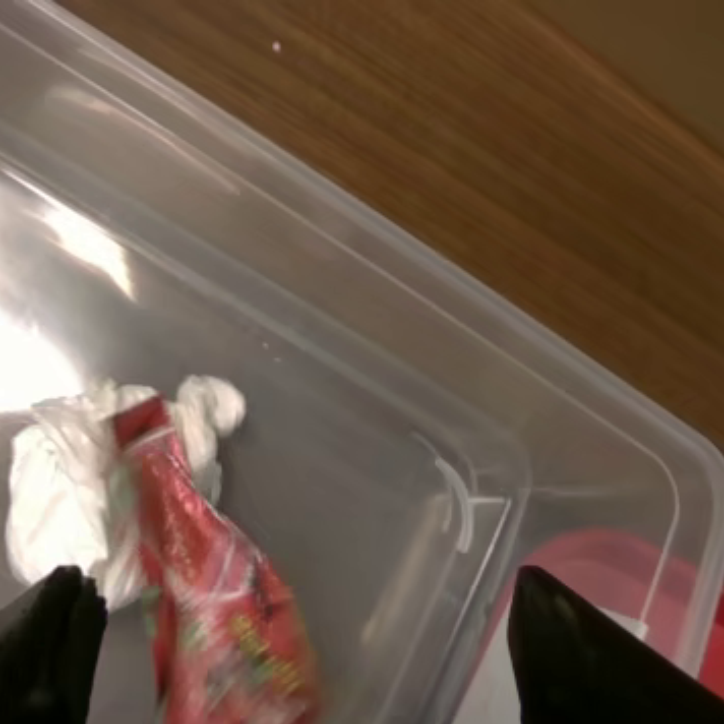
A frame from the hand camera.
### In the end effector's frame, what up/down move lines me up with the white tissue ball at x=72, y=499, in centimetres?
down 5.8 cm

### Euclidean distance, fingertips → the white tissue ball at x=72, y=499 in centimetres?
13.7 cm

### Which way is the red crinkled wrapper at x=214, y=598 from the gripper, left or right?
left

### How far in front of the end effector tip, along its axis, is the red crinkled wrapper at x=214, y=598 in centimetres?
7.5 cm

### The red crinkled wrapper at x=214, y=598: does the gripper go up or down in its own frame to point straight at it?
down

